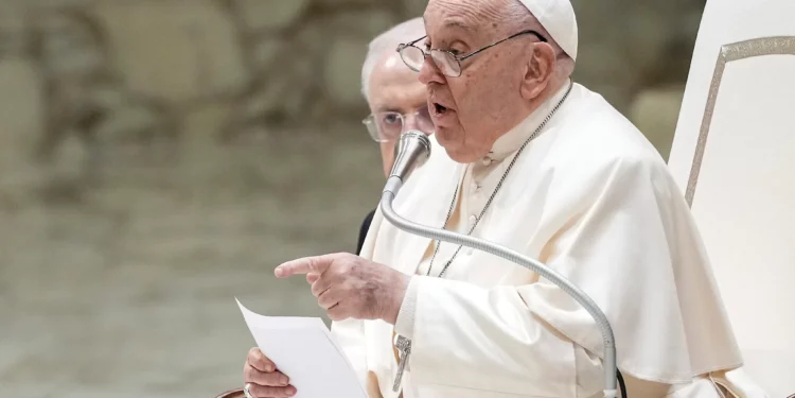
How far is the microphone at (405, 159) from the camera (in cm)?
1187.5
